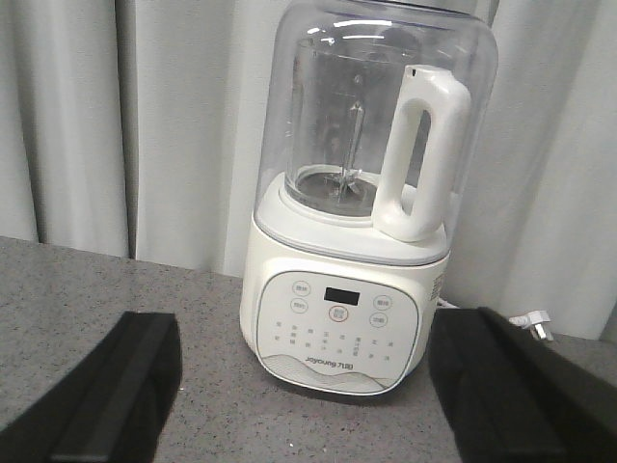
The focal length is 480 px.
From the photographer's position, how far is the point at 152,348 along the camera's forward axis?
0.092 metres

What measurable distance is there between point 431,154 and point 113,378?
0.350m

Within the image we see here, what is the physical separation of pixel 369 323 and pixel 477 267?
24.7 centimetres

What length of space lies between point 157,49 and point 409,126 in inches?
11.72

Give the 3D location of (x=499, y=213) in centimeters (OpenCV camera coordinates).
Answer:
(23.0, -0.2, 58.4)

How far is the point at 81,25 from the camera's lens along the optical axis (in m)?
0.531

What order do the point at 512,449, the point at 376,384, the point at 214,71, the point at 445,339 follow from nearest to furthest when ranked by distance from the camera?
the point at 512,449, the point at 445,339, the point at 376,384, the point at 214,71

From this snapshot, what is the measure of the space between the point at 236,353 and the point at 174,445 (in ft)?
0.400

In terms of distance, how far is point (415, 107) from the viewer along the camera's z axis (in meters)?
0.404

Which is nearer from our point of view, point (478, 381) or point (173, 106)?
point (478, 381)

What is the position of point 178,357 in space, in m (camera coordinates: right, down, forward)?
(-0.028, 0.031, 0.104)

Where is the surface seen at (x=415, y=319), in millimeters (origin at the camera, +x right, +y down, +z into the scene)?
(94, 92, 427)

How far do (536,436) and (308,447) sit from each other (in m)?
0.404

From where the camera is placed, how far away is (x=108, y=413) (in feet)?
0.247

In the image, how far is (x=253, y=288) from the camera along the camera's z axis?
457 millimetres

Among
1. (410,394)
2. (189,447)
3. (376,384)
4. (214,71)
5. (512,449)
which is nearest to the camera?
(512,449)

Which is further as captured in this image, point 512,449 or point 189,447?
point 189,447

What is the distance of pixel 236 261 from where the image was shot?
64.5cm

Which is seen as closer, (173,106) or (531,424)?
(531,424)

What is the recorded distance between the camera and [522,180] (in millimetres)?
569

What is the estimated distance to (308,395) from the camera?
1.588ft

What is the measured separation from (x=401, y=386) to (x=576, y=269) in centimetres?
27.2

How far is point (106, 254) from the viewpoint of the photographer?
0.664 metres
